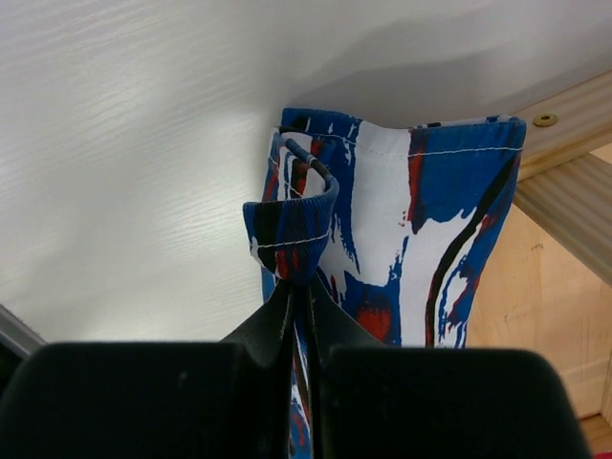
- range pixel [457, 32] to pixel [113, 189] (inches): 9.0
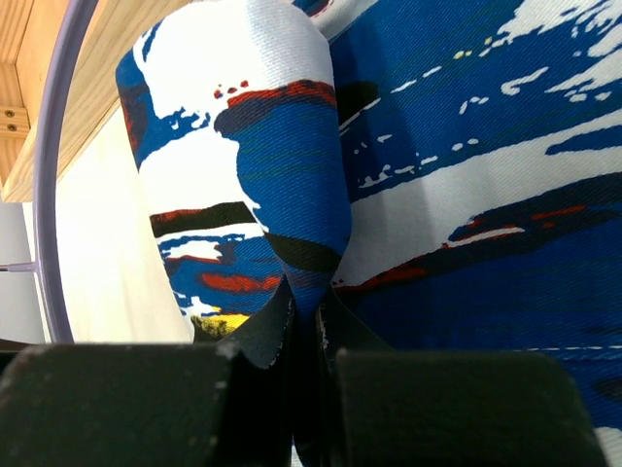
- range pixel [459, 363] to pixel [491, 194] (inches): 4.3
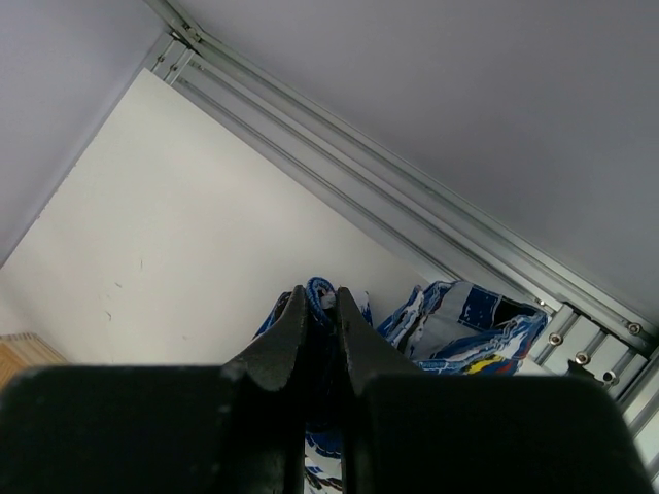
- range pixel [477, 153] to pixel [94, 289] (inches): 20.0
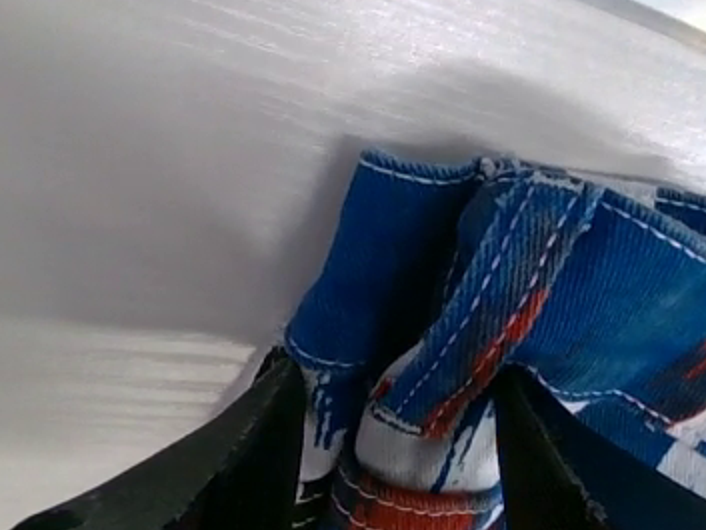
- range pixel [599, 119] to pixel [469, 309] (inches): 2.2
